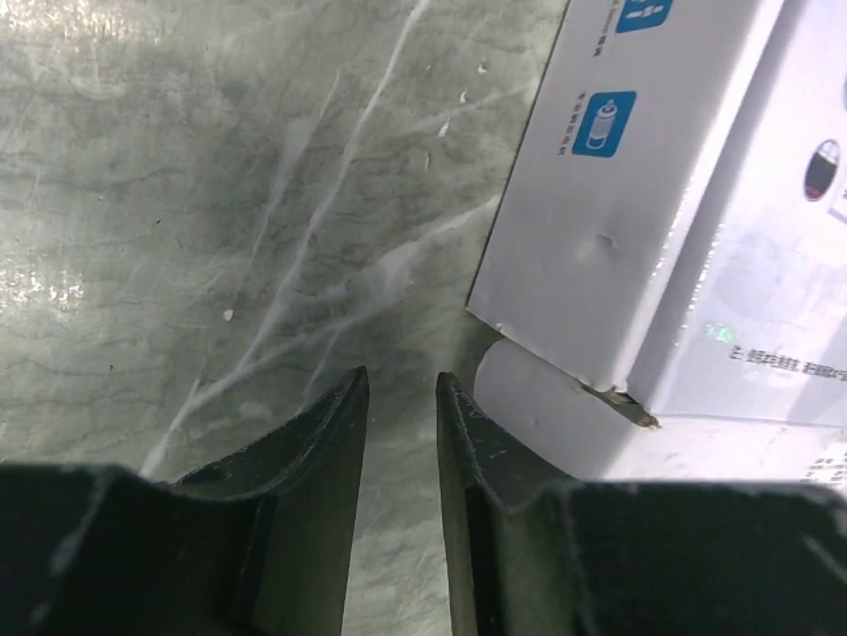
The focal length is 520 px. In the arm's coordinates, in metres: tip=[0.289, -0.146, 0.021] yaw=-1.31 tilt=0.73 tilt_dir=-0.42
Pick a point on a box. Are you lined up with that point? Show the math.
Box: at (645, 82)
Going straight down, the gripper lands at: (384, 368)
Offset right in the image ≈ 0.045 m
Offset up in the image ≈ 0.079 m
Image right, in the arm's axes = (cos(yaw), sin(yaw)) = (cos(-1.31), sin(-1.31)) = (0.258, -0.966)
Image up, in the arm's axes = (-sin(yaw), cos(yaw)) = (0.966, 0.258)
Move = offset right × image right + offset up × image up = 0.045 × (0.258, -0.966) + 0.079 × (0.966, 0.258) = (0.088, -0.023) m
Goal = tip + move = (0.289, -0.146) + (0.088, -0.023) = (0.377, -0.169) m
Distance to move = √(0.088² + (-0.023)²) = 0.091 m
Lined up (within 0.02 m)? 0.091 ≥ 0.02, so no
